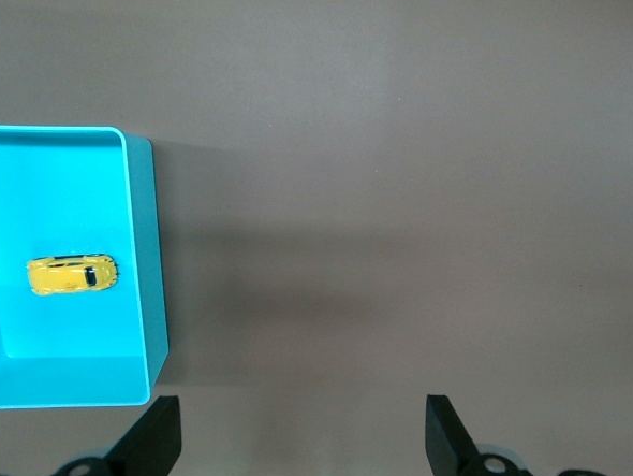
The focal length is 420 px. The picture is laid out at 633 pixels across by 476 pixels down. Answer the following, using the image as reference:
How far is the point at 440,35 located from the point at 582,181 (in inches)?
10.89

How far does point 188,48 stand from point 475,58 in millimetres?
354

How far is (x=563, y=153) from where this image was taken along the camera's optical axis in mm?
547

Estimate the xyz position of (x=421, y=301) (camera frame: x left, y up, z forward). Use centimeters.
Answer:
(-15.1, -9.1, 59.2)

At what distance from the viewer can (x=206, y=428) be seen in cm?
63.2

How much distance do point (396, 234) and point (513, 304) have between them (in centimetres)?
20.9

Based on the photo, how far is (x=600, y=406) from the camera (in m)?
0.645

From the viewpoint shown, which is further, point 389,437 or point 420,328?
point 389,437

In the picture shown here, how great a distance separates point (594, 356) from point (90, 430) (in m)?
0.780

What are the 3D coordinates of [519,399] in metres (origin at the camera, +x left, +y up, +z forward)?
(-0.321, -0.254, 0.637)

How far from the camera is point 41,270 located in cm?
52.2

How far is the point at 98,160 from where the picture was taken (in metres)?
0.535

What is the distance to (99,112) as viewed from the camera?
0.520 m

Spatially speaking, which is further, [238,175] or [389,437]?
[389,437]

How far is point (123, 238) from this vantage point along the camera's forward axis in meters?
0.559

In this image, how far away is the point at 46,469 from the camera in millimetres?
641

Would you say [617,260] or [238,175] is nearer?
[238,175]

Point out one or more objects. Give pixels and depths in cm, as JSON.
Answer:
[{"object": "bin", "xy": [146, 261], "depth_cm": 48.8}]
